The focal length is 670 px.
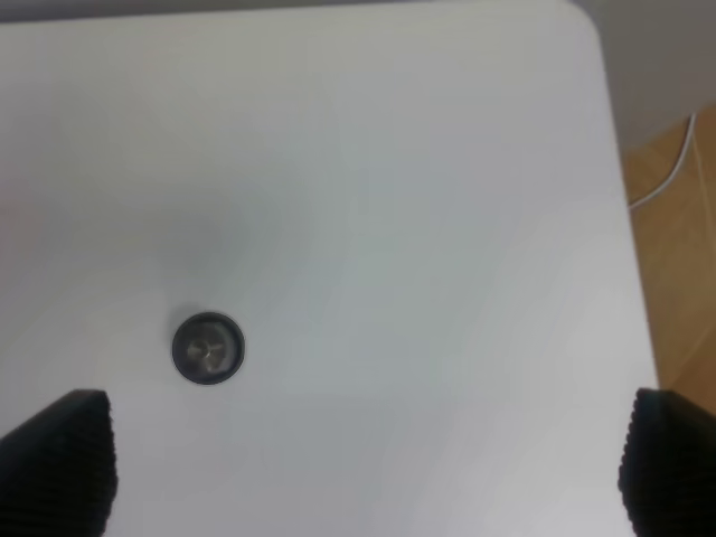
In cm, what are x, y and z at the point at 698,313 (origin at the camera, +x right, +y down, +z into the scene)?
(56.1, 6.7, 111.3)

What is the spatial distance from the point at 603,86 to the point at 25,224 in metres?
0.32

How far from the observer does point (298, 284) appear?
1.167 ft

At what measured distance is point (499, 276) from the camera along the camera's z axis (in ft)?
1.19

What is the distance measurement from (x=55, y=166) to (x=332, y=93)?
152mm

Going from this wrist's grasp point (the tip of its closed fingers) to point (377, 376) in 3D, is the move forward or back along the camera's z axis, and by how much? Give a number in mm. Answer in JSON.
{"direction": "forward", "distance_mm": 232}

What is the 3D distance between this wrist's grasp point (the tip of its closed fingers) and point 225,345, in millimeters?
226

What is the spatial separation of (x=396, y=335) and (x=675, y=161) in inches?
37.97

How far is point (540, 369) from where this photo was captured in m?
0.36

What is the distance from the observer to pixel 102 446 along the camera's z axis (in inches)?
4.46

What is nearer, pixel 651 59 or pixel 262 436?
pixel 262 436

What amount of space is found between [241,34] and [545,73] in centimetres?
17.1

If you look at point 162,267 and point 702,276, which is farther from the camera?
point 702,276

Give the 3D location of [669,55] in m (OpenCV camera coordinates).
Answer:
(0.306, -0.212, 0.664)

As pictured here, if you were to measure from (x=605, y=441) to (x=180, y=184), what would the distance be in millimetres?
261

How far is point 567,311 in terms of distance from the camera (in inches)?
14.31

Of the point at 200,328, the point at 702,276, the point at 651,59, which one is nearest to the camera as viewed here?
the point at 200,328

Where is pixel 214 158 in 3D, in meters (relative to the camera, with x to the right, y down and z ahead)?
(-0.076, -0.061, 0.363)

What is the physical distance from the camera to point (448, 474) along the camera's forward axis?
34.7 cm

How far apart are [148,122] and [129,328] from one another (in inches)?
4.35

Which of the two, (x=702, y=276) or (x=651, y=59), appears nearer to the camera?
(x=651, y=59)

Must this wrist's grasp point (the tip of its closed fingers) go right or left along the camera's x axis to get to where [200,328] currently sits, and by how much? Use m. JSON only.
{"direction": "left", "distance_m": 0.081}

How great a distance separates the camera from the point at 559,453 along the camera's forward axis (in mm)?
352

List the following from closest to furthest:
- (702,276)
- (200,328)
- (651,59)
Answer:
(200,328) < (651,59) < (702,276)

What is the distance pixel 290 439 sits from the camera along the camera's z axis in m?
0.34

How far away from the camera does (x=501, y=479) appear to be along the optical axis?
1.142ft

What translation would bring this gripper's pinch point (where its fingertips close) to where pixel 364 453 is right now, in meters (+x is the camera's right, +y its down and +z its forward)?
(0.000, 0.062, 0.226)
